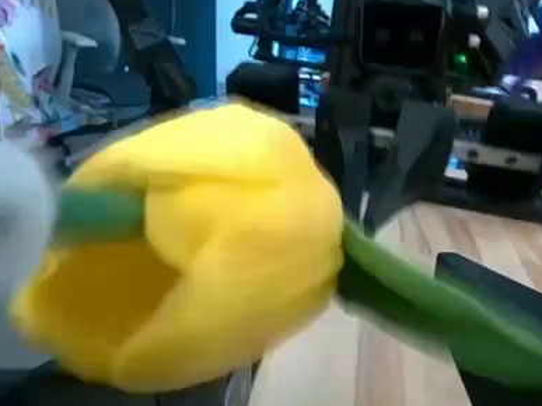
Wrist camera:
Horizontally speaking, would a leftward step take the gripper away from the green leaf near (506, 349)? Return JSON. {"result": true}
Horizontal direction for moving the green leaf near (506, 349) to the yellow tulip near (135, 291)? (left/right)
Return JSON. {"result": "left"}
